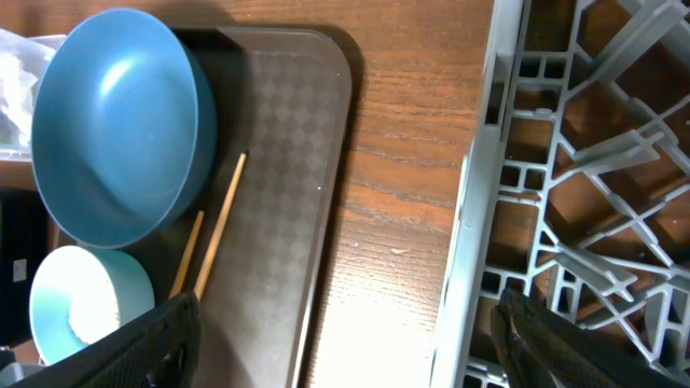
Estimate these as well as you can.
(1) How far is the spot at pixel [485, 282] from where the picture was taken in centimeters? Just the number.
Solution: 21.9
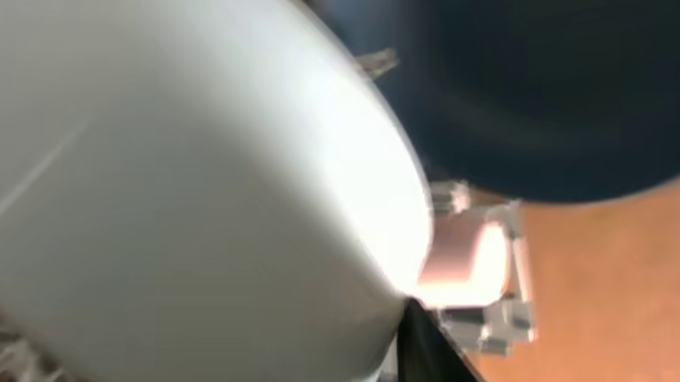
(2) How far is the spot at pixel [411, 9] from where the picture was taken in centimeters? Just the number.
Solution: 24.9
